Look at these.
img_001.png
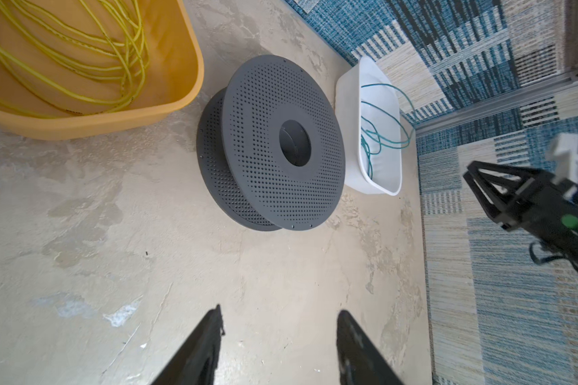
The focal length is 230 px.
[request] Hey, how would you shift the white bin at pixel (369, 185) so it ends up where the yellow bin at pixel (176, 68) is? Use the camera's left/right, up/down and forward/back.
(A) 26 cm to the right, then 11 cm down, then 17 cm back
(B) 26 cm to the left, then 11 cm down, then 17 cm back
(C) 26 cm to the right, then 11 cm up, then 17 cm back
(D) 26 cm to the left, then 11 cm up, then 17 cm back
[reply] (D)
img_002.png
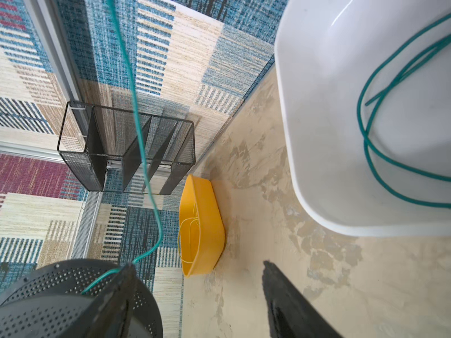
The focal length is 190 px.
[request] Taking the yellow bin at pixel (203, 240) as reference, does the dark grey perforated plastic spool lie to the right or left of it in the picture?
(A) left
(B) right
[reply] (A)
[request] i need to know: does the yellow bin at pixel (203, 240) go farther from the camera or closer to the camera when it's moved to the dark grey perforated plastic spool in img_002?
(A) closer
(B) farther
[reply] (A)
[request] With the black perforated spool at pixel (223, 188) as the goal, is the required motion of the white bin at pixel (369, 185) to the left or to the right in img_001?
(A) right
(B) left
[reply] (B)
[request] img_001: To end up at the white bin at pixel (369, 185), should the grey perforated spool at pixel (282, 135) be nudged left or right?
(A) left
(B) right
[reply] (B)
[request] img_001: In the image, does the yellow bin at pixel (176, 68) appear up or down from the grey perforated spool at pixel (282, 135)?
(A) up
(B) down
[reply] (A)
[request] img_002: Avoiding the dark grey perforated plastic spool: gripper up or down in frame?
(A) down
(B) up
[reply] (B)
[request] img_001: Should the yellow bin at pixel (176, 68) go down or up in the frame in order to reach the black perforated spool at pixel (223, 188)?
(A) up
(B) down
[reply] (B)
